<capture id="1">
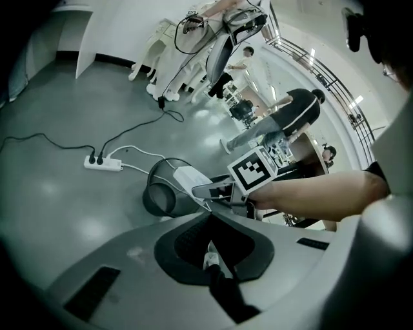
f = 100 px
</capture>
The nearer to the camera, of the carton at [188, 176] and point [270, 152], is the carton at [188, 176].
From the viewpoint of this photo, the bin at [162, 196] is 50.1 cm away.
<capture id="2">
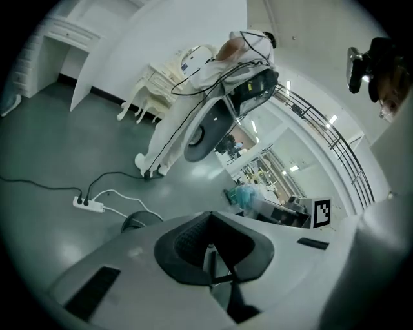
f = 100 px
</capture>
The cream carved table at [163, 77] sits 80.0 cm from the camera.
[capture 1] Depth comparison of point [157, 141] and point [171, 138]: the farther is point [171, 138].
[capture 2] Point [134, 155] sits 83.5 cm from the camera.
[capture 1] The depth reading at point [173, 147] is 75.0 cm.
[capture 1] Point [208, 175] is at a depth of 90.1 cm.
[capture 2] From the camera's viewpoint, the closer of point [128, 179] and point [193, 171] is point [128, 179].
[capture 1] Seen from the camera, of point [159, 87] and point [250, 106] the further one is point [250, 106].
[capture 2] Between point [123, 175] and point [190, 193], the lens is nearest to point [123, 175].
